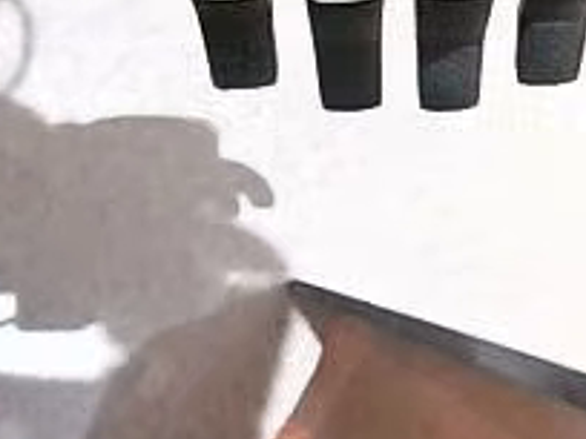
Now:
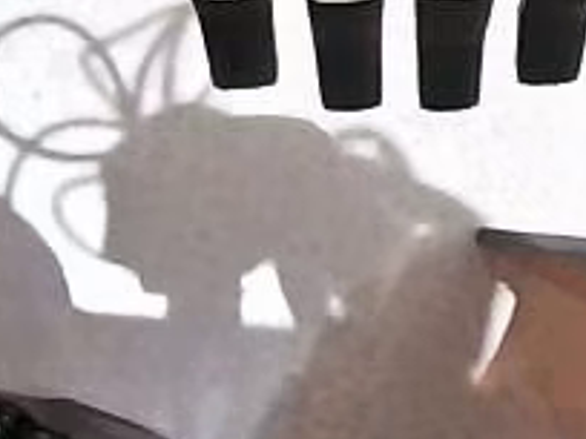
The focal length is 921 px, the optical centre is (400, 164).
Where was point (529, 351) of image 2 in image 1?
[331, 406]
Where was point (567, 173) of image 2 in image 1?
[385, 229]
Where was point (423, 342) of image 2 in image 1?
[221, 394]
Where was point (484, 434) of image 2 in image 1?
out of view
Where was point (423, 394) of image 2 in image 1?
out of view
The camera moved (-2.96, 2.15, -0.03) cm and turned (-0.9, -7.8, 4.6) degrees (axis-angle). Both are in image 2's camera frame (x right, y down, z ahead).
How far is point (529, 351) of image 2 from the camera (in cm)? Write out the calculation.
Match in image 1: (331, 406)
Lens distortion: small
Without the rotation = (331, 406) rotated by (0.9, 7.8, -4.6) degrees = (475, 390)
Disparity in x = 475 − 529 = -54 px
Pixels from centre = 475 − 400 = 75 px
Depth = (focal length × move right − pixels from centre × move ahead) / disparity = (921 × (-2.96) − 75 × (-0.03)) / (-54) = (-2726.16 − (-2.25)) / (-54) = -2723.91 / (-54) = 50.4 cm
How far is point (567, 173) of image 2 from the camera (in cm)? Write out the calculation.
Match in image 1: (385, 229)
Lens distortion: small
Without the rotation = (385, 229) rotated by (0.9, 7.8, -4.6) degrees = (515, 211)
Disparity in x = 515 − 567 = -52 px
Pixels from centre = 515 − 400 = 115 px
Depth = (focal length × move right − pixels from centre × move ahead) / disparity = (921 × (-2.96) − 115 × (-0.03)) / (-52) = (-2726.16 − (-3.45)) / (-52) = -2722.71 / (-52) = 52.4 cm
